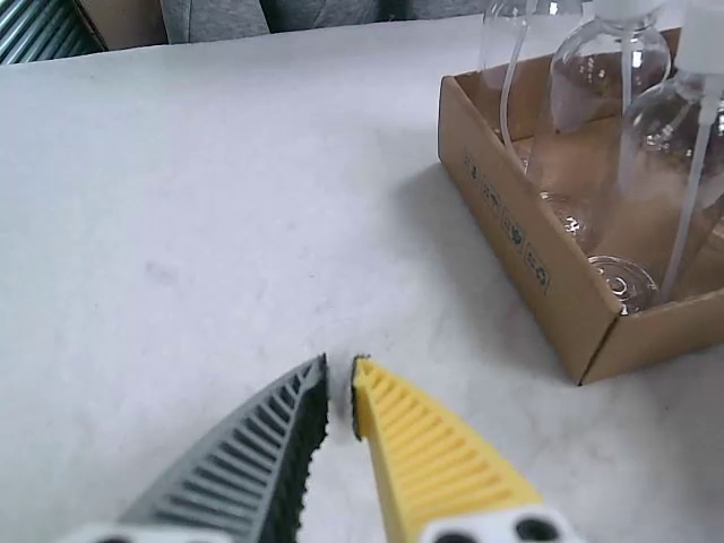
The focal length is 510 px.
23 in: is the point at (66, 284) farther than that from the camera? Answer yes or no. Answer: No.
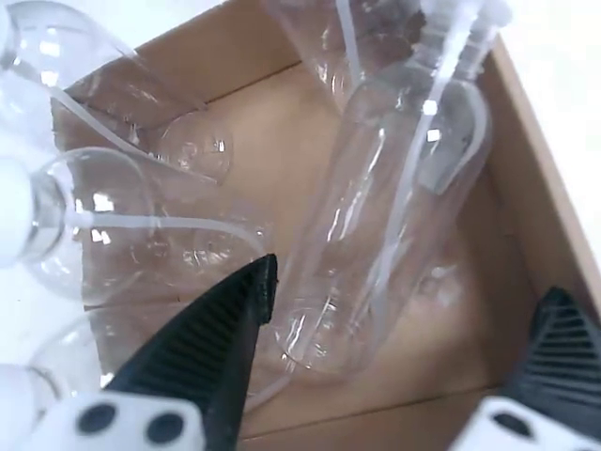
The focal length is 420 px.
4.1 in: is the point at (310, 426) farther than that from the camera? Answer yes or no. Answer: Yes.
